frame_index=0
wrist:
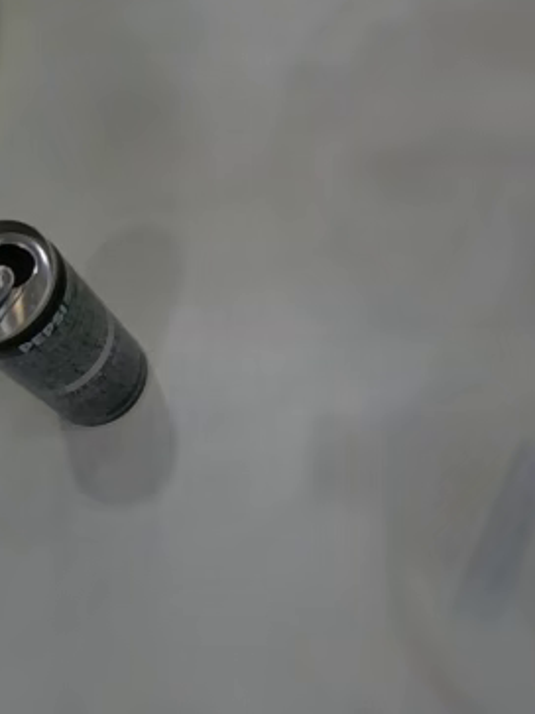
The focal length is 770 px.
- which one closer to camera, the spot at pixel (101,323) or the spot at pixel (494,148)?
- The spot at pixel (101,323).
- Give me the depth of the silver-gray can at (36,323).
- Roughly 29.0 centimetres.
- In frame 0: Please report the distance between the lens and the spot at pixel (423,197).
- Roughly 39.1 centimetres.
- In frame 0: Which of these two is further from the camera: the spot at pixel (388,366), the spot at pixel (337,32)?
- The spot at pixel (337,32).
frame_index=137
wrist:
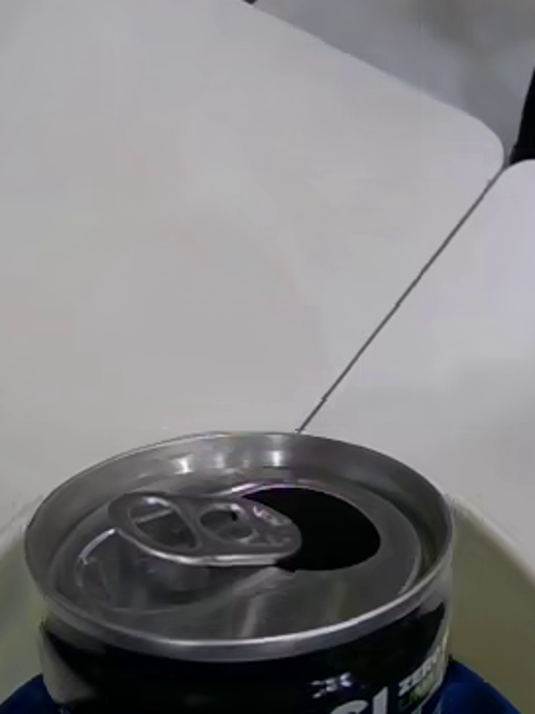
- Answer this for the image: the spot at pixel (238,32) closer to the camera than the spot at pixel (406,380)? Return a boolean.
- False
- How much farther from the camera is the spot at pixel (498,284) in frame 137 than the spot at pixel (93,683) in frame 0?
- 22.8 centimetres.
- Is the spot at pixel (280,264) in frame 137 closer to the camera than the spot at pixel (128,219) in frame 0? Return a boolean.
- False
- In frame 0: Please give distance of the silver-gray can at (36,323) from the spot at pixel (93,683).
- Roughly 16.3 centimetres.
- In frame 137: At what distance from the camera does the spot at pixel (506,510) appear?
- Roughly 47.2 centimetres.
